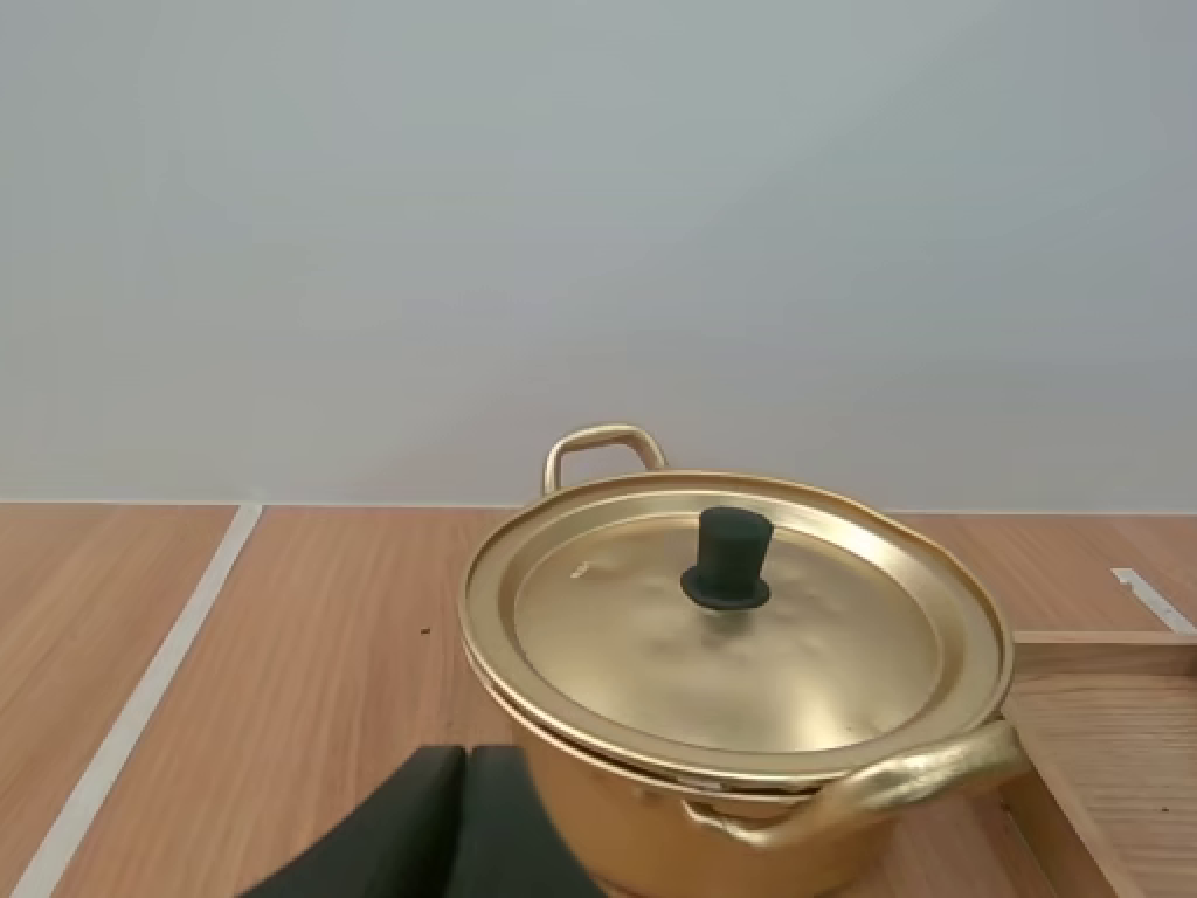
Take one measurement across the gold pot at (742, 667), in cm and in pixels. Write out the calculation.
Physical size ≈ 18.7 cm
Edge pixels: (592, 428), (870, 862)
Apparent size = √((870 − 592)² + (862 − 428)²) = 515 px
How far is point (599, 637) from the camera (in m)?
0.27
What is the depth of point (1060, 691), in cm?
35.4
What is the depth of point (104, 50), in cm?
38.1
